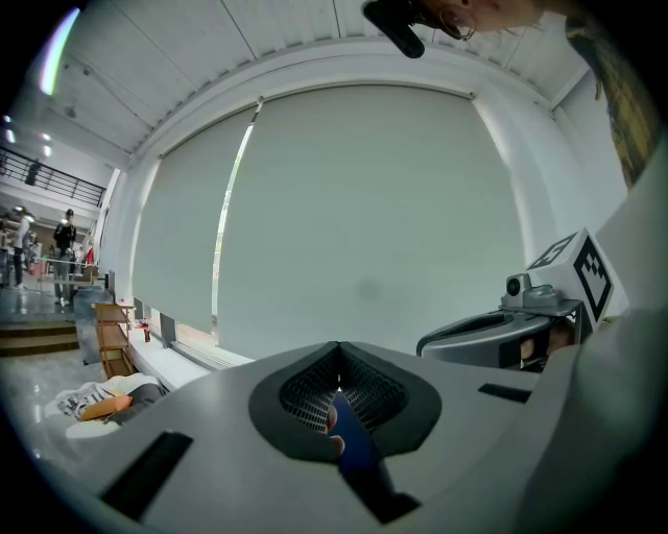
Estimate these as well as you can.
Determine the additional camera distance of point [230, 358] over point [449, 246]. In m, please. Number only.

0.404

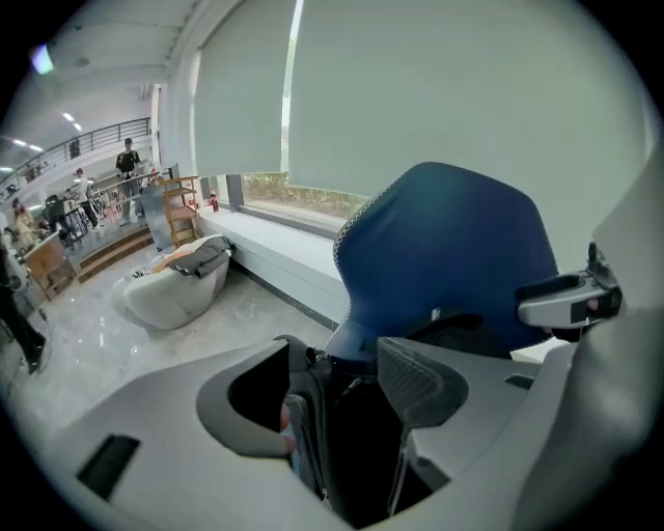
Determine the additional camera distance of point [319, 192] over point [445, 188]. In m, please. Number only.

0.812

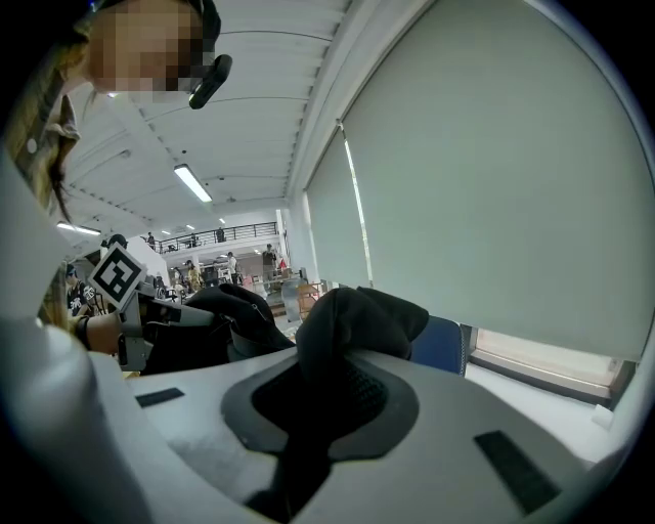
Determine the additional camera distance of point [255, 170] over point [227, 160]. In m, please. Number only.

0.502

